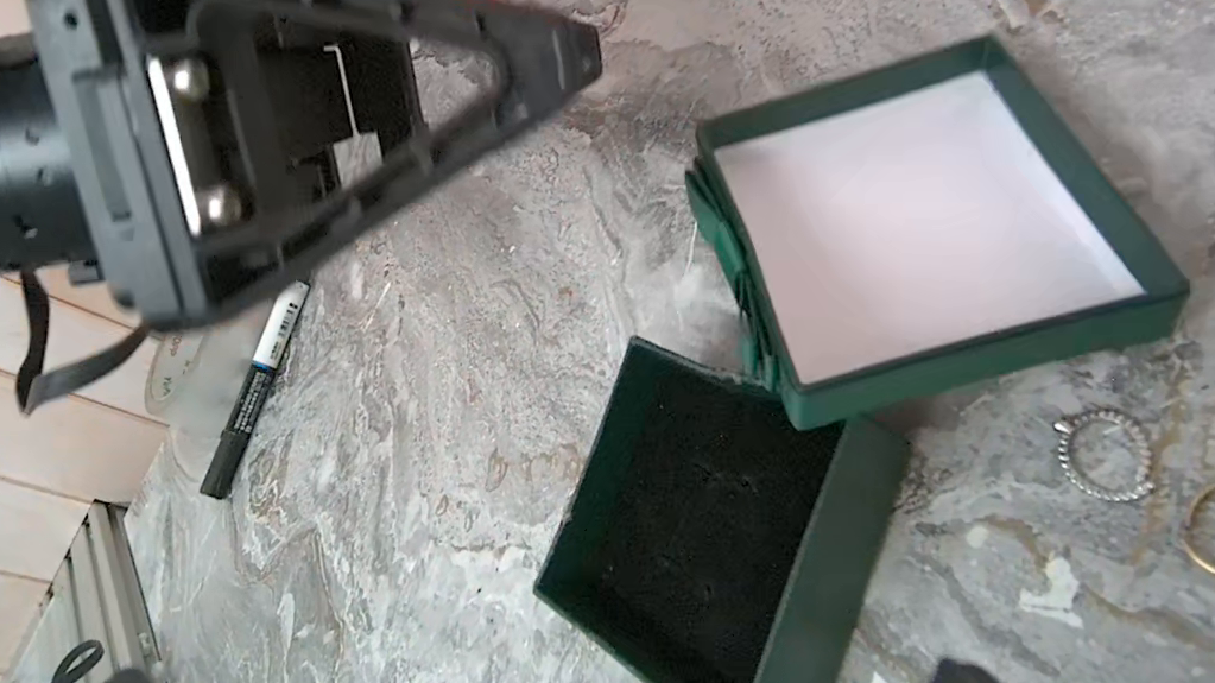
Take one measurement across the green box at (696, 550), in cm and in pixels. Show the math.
True size ≈ 8.7 cm
Edges: (571, 506), (860, 608)
Apparent size = √((860 - 571)² + (608 - 506)²) = 306 px
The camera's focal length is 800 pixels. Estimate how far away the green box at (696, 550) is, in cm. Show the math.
Distance = focal length · true size / apparent size = 800 · 8.7 / 306 = 22.7 cm
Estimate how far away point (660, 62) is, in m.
0.36
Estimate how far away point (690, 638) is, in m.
0.22
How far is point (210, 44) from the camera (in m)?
0.15
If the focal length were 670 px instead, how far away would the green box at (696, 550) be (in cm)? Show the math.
Distance = focal length · true size / apparent size = 670 · 8.7 / 306 = 19.0 cm
